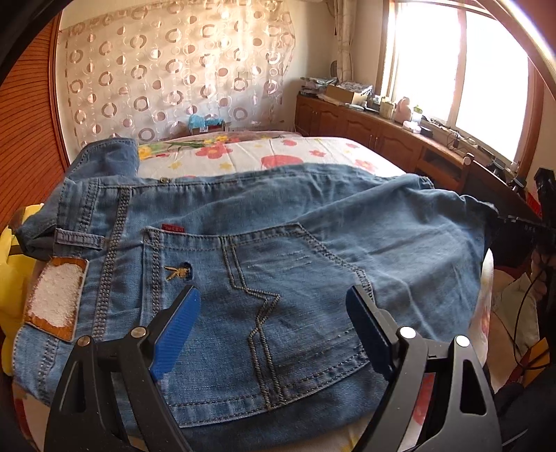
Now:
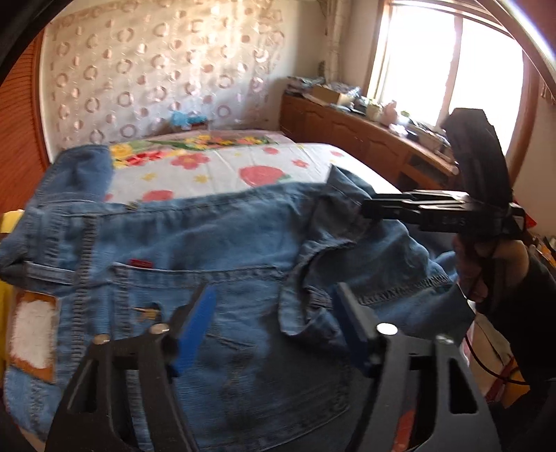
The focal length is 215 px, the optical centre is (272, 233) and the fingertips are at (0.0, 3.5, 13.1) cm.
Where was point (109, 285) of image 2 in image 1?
[142, 246]
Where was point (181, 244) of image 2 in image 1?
[211, 213]
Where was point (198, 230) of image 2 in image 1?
[226, 201]
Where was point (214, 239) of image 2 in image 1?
[242, 209]
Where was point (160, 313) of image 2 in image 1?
[191, 272]
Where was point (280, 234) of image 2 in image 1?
[303, 207]
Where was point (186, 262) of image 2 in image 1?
[215, 228]
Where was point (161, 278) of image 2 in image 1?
[192, 242]
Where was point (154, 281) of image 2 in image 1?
[185, 244]
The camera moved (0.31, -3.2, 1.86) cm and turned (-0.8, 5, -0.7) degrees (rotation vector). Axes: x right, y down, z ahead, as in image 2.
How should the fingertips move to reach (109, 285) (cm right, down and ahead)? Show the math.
Same point in image 1: (142, 246)
Lens distortion: too large to triangulate
Depth ≈ 12.6 cm
Right of the camera ≈ -12.5 cm
Down from the camera ≈ 4.0 cm
Offset = (right, down, depth) - fingertips = (-12.5, 4.0, 12.6) - (0.0, 3.5, 13.1) = (-12.5, 0.5, -0.5) cm
Would closing now pinch that exact spot? no
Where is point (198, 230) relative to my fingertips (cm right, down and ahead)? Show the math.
Same point in image 1: (226, 201)
Lens distortion: small
Corrected for the turn = (226, 201) rotated by (0.8, -5, 0.7) degrees = (206, 196)
Parallax in y = 196 - 230 = -34 px
Pixels from centre = 196 - 233 = -37 px
Depth = (focal length × move down - pixels from centre × move ahead) / parallax = (215 × (-3.2) - (-37) × 1.86) / (-34) = (-688 - (-68.82)) / (-34) = -619.18 / (-34) = 18.2 cm
Right of the camera ≈ -6.6 cm
Down from the camera ≈ -0.2 cm
Offset = (right, down, depth) - fingertips = (-6.6, -0.2, 18.2) - (0.0, 3.5, 13.1) = (-6.6, -3.7, 5.1) cm
Would closing now pinch that exact spot? no
